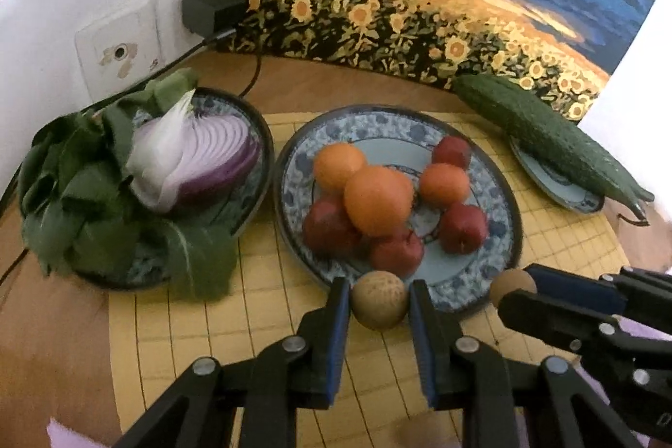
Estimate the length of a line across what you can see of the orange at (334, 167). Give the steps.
Real span ~ 3.2 cm
Opposite edges: (319, 184), (354, 145)
Span in the image = sqrt((354 - 319)**2 + (184 - 145)**2) = 52 px
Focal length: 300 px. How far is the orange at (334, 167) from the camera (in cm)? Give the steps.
Distance from the camera = focal length * real span / span in the image = 300 * 3.2 / 52 = 18.5 cm
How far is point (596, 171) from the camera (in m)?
0.245
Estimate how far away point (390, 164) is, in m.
0.221
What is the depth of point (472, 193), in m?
0.225
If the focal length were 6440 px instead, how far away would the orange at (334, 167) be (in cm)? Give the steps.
Distance from the camera = focal length * real span / span in the image = 6440 * 3.2 / 52 = 396.3 cm
